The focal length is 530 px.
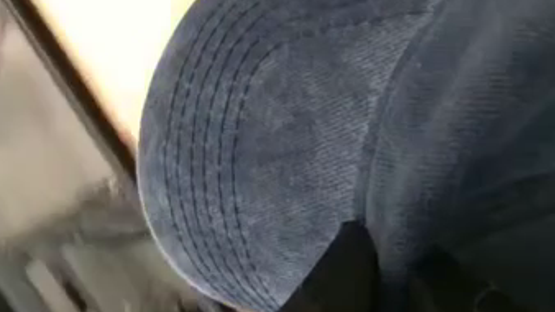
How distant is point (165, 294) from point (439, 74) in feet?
9.16

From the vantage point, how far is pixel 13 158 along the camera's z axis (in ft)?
11.86

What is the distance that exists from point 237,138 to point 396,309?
63 millimetres

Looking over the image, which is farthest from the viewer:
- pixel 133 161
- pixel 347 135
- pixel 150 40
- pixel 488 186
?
pixel 133 161

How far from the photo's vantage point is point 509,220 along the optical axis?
9.7 cm

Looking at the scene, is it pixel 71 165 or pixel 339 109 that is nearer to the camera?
pixel 339 109

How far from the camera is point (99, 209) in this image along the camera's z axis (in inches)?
61.89

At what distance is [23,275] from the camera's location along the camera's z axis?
2.64m

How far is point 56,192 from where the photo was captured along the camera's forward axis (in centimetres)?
336.8

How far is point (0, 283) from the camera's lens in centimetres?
253.4

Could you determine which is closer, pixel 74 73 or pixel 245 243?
pixel 245 243

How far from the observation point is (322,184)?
0.410ft

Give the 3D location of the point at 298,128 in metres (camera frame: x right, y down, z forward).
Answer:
(0.005, -0.006, 0.127)

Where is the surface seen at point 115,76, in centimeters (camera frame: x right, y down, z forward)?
(-15.4, -7.7, 53.1)

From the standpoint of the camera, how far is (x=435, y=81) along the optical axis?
3.79 inches

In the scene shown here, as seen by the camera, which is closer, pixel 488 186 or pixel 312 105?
pixel 488 186

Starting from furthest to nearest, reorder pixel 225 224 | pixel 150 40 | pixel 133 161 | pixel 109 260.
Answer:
pixel 109 260 > pixel 133 161 > pixel 150 40 > pixel 225 224

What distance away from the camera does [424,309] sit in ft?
0.23

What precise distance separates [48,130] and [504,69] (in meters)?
3.24

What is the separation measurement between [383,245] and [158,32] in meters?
0.40

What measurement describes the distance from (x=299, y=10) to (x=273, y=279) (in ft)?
0.22

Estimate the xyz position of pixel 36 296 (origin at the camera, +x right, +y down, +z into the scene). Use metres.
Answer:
(-1.123, 0.662, 2.615)

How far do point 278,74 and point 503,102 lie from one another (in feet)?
0.18
